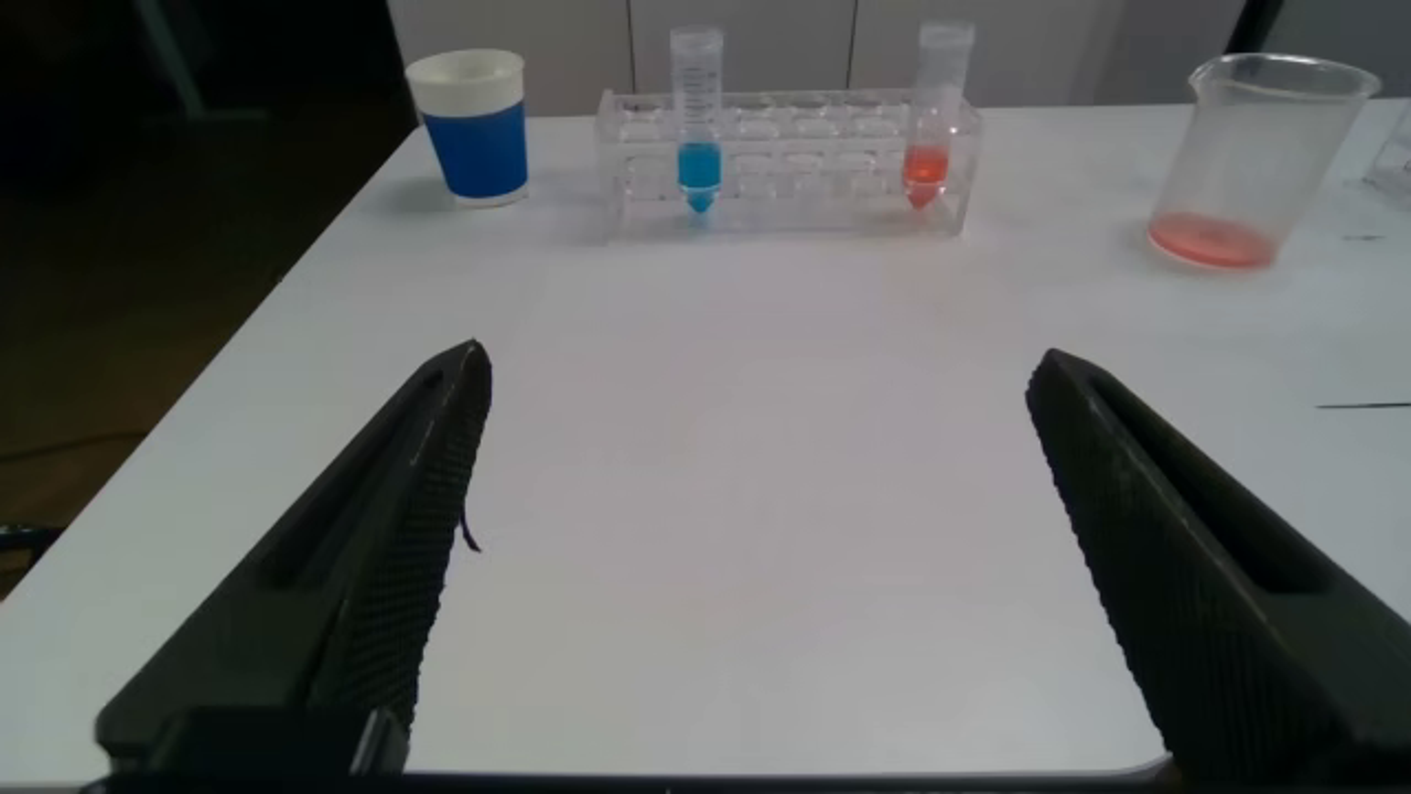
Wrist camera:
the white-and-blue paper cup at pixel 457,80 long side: 0.11m.
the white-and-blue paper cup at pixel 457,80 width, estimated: 0.06m.
